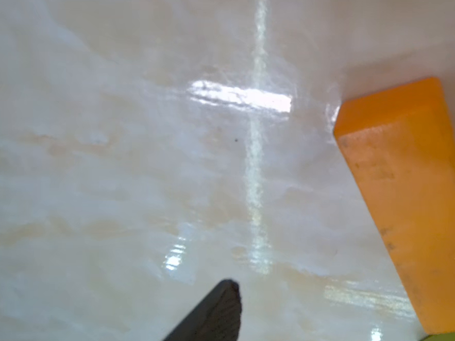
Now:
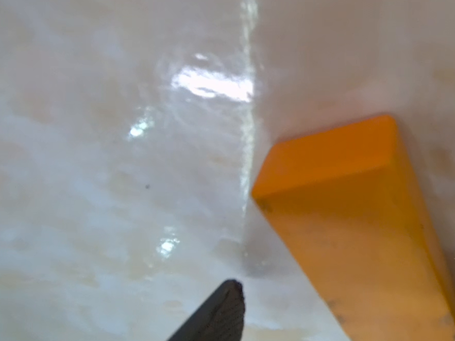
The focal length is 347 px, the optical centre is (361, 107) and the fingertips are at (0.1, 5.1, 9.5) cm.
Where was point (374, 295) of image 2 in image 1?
[419, 224]
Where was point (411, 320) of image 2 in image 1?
[447, 246]
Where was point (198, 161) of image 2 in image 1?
[280, 117]
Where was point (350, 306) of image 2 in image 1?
[398, 234]
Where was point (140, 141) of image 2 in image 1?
[236, 100]
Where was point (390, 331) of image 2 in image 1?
[429, 258]
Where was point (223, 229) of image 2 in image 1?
[292, 179]
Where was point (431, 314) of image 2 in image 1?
out of view
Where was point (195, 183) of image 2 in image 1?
[274, 137]
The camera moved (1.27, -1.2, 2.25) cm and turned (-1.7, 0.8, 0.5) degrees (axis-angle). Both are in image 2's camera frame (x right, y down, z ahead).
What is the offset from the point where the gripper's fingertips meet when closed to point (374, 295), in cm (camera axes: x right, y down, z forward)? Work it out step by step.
Match in image 1: (419, 224)
Lens distortion: small
Without the rotation = (419, 224) rotated by (1.7, -0.8, -0.5) degrees = (414, 212)
Disparity in y = 212 - 295 = -83 px
Pixels from centre = 212 - 107 = 105 px
Depth = (focal length · move down - pixels from centre · move ahead) / disparity = (347 · (-1.2) - 105 · 2.25) / (-83) = (-416.4 - 236.25) / (-83) = -652.65 / (-83) = 7.9 cm
Right of the camera ≈ 0.3 cm
Down from the camera ≈ 4.0 cm
From the fingertips = (right, down, depth) - fingertips = (0.3, 4.0, 7.9) - (0.1, 5.1, 9.5) = (0.2, -1.1, -1.6) cm
Between the fingers? maybe
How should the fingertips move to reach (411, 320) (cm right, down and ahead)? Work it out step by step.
Match in image 1: (447, 246)
Lens distortion: small
Without the rotation = (447, 246) rotated by (1.7, -0.8, -0.5) degrees = (442, 233)
Disparity in y = 233 - 320 = -87 px
Pixels from centre = 233 - 107 = 126 px
Depth = (focal length · move down - pixels from centre · move ahead) / disparity = (347 · (-1.2) - 126 · 2.25) / (-87) = (-416.4 - 283.5) / (-87) = -699.9 / (-87) = 8.0 cm
Right of the camera ≈ 1.2 cm
Down from the camera ≈ 4.6 cm
From the fingertips = (right, down, depth) - fingertips = (1.2, 4.6, 8.0) - (0.1, 5.1, 9.5) = (1.1, -0.5, -1.5) cm
Between the fingers? maybe
